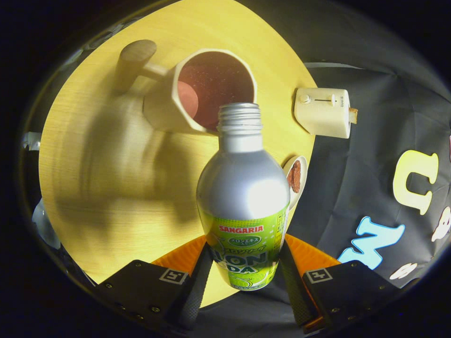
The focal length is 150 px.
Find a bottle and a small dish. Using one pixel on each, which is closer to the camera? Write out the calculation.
Bottle: at (242, 197), depth ≈ 8.1 cm
Small dish: at (296, 177), depth ≈ 51.1 cm
Comparison: 8.1 < 51.1
Answer: bottle
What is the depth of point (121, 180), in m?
0.179
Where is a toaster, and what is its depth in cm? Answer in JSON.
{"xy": [323, 112], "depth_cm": 37.9}
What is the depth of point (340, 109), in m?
0.349
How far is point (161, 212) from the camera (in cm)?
23.7
